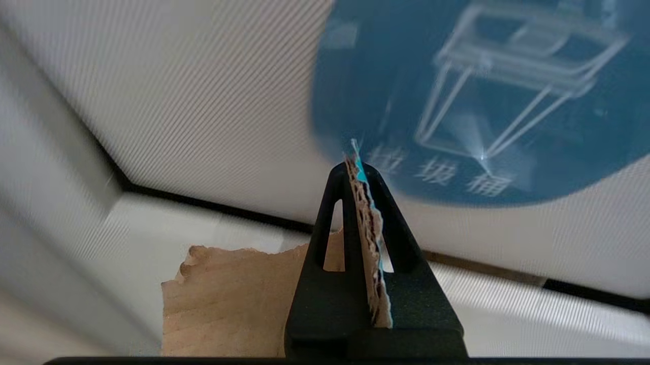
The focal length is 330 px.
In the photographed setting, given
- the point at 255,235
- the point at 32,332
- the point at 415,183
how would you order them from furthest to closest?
the point at 32,332 → the point at 255,235 → the point at 415,183

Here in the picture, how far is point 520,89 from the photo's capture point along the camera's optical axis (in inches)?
3.43

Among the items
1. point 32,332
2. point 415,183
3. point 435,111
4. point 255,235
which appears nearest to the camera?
point 435,111

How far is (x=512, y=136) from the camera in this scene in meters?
0.101

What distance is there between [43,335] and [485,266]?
339 mm

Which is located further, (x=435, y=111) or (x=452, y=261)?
(x=452, y=261)

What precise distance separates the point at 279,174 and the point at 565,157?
4.03 inches

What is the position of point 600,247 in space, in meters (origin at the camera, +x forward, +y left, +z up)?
(0.143, -0.121, -0.026)

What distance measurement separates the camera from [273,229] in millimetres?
177

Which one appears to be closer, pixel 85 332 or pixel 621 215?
pixel 621 215

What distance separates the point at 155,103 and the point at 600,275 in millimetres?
229

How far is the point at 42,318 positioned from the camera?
25.4cm

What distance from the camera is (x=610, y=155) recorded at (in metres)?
0.100

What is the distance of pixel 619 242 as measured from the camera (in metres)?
0.137

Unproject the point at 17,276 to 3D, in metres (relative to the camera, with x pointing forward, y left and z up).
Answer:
(0.217, 0.205, -0.059)

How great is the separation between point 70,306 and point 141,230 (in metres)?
0.171

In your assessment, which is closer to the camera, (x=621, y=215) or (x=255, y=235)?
(x=621, y=215)

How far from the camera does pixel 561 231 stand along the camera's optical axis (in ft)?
0.456

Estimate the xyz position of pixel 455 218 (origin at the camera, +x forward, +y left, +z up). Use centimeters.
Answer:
(14.4, -5.7, -1.4)

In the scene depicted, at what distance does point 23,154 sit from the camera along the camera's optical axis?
13.9 centimetres

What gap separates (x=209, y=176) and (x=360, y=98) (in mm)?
84

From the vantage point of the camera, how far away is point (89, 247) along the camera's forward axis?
8.00 inches
